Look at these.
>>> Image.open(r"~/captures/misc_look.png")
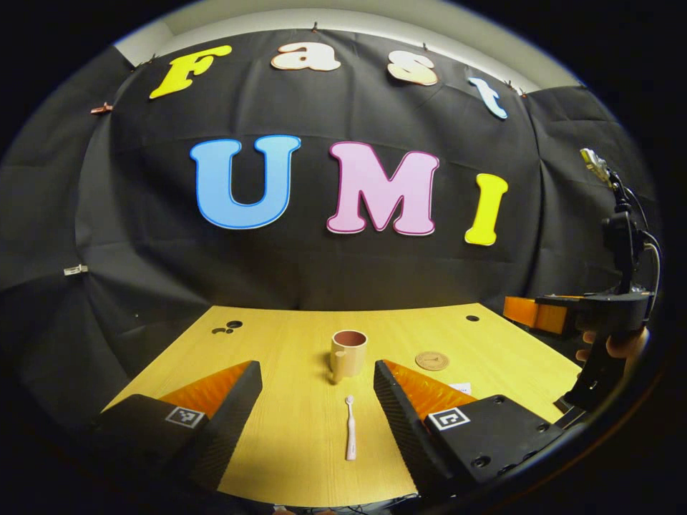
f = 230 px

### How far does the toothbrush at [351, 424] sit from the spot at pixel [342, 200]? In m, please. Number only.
0.629

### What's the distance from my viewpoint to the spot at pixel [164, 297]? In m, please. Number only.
0.600

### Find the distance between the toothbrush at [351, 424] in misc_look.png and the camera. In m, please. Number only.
0.299

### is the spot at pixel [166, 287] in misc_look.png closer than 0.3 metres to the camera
no

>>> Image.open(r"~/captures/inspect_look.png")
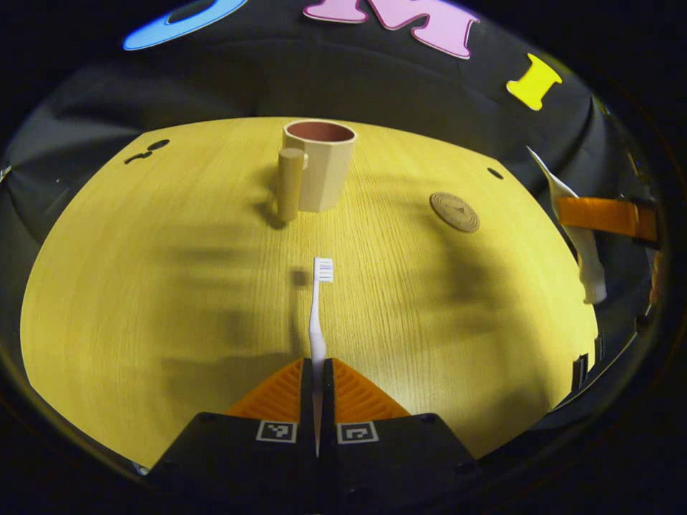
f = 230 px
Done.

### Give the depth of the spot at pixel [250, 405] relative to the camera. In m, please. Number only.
0.076

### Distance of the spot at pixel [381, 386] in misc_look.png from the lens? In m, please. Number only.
0.123

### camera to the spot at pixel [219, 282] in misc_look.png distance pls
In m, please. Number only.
0.680

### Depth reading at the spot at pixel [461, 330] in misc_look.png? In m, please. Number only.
0.669

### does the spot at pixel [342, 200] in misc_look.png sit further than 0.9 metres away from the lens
no

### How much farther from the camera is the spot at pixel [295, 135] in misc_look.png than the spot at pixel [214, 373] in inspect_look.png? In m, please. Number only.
0.433

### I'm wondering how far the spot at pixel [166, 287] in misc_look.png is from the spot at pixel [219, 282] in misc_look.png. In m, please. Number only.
0.203

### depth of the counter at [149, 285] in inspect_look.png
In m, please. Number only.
0.162

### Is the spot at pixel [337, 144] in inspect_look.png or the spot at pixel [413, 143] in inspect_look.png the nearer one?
spot at pixel [337, 144] in inspect_look.png

